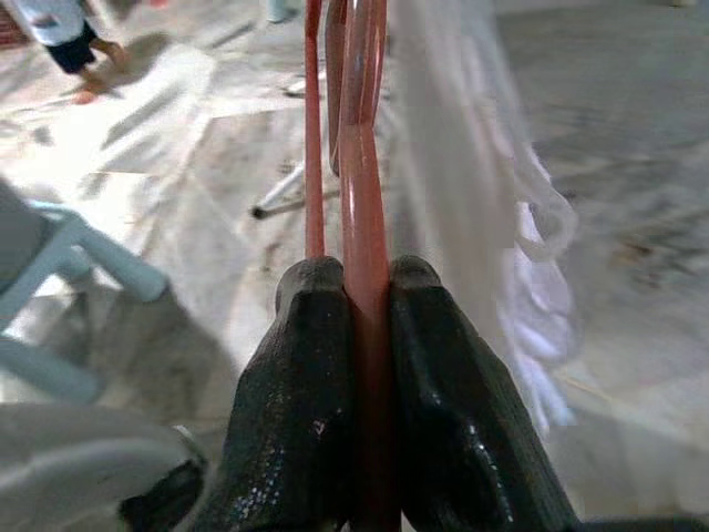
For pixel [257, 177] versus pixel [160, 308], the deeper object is pixel [257, 177].
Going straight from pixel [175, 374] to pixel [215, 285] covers 0.211m.
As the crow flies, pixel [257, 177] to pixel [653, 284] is 0.923m.
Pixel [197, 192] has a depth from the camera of 1.202m.
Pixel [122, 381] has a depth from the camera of 0.940m.
